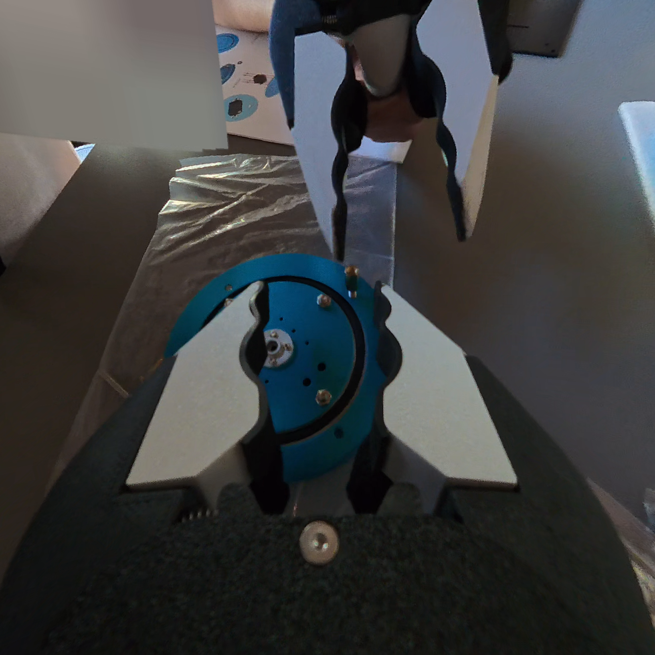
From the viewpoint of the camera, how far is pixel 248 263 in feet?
0.620

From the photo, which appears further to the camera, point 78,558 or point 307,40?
point 307,40

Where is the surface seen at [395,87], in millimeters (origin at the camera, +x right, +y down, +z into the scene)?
(37, -133, 174)

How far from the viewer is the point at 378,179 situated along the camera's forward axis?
0.781 feet

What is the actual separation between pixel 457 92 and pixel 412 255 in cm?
9.2

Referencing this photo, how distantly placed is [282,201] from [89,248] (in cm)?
14.9

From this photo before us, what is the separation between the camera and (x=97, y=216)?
0.252 metres

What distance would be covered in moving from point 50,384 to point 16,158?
175 millimetres

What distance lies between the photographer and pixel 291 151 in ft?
0.856

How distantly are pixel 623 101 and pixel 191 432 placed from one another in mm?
368

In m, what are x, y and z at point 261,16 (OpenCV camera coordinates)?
(-0.067, -0.312, 0.315)

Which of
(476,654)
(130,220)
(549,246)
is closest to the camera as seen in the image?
(476,654)

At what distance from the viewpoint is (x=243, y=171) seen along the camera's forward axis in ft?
0.840

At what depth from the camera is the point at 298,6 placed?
0.144 metres

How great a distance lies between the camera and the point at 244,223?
23.4cm

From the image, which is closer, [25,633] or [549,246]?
[25,633]

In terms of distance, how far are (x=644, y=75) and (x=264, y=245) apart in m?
0.330

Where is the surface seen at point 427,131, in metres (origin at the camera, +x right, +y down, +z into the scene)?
(0.079, -0.156, 0.253)

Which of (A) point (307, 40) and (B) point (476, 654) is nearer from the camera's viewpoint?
(B) point (476, 654)

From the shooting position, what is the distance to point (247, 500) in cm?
5.9

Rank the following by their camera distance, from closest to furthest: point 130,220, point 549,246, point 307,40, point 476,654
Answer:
point 476,654
point 307,40
point 549,246
point 130,220

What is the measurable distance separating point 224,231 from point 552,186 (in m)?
0.230

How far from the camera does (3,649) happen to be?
0.044 meters
